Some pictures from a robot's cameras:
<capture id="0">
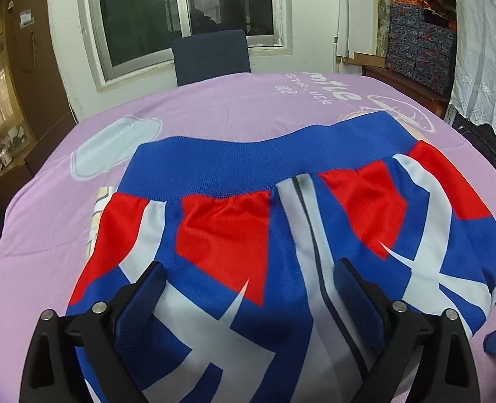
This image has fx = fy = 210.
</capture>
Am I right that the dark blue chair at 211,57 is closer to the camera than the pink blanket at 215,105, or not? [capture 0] No
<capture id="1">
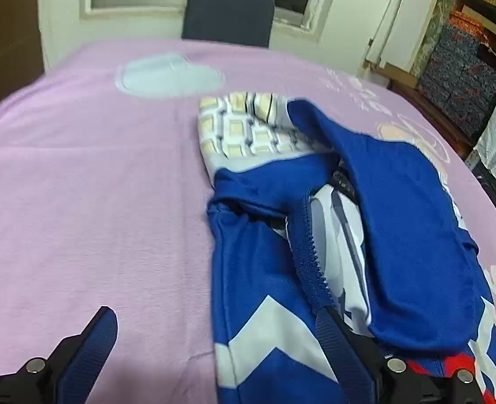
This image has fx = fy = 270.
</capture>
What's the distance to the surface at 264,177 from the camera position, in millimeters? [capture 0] 132 mm
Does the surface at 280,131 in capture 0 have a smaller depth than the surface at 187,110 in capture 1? Yes
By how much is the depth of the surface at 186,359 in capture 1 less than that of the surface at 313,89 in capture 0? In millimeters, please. 252 mm
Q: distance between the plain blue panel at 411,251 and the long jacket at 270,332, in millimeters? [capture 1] 131 mm
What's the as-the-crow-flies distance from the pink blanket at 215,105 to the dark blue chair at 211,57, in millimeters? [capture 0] 815 mm
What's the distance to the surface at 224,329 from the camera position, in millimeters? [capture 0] 88 mm
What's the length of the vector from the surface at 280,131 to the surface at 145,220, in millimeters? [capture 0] 194 mm
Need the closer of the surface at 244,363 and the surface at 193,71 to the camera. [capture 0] The surface at 244,363
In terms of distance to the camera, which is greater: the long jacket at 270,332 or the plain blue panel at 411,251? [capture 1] The plain blue panel
